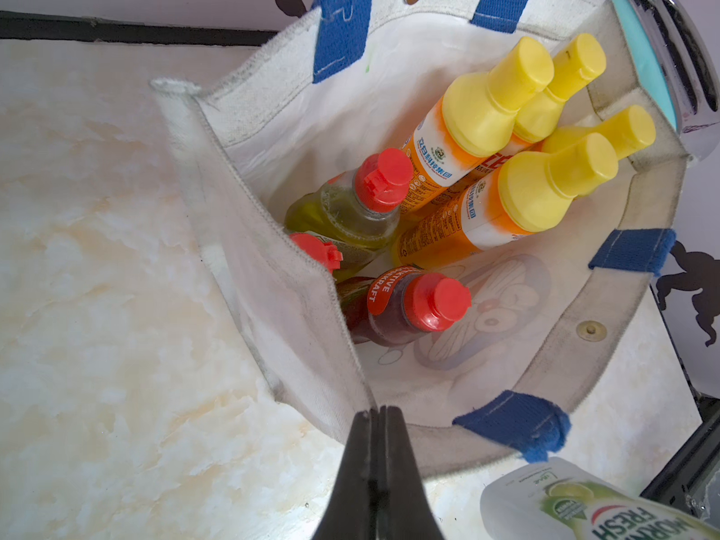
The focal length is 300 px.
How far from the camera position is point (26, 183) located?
0.891ft

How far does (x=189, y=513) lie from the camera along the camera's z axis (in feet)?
0.89

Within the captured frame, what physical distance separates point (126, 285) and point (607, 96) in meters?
0.42

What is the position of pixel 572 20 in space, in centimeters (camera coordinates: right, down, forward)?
(15.6, -17.1, 20.8)

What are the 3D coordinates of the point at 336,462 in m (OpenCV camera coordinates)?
(-0.023, 0.183, 0.315)

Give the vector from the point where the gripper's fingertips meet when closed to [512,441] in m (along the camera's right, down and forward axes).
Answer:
(0.059, 0.019, 0.027)

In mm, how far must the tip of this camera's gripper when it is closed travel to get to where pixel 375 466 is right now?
25

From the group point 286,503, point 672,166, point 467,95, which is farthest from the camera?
point 286,503

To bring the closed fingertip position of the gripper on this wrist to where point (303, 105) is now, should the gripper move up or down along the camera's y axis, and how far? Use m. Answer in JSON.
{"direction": "up", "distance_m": 0.127}

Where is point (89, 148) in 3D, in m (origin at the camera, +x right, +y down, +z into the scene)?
(-0.254, -0.107, 0.291)

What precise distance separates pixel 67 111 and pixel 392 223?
32.9cm

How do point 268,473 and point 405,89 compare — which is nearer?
point 405,89

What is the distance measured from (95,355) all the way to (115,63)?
0.27m

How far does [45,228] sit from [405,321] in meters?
0.32

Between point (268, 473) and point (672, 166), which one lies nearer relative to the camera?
point (672, 166)

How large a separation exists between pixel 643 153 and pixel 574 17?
0.11 meters

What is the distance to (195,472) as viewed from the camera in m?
0.28

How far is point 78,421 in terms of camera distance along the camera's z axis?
0.842ft

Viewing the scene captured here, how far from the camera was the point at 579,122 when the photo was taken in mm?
227

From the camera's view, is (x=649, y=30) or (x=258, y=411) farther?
(x=649, y=30)

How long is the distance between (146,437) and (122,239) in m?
0.17

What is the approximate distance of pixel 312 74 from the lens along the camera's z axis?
141 mm

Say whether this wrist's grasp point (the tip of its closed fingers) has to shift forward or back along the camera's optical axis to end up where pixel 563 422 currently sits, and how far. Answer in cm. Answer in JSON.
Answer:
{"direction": "forward", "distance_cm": 3.3}

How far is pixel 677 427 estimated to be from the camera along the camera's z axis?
506 mm

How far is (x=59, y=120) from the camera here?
0.29 m

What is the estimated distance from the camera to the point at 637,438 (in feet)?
1.54

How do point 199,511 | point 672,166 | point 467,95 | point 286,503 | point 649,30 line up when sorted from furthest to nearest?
point 649,30, point 286,503, point 199,511, point 672,166, point 467,95
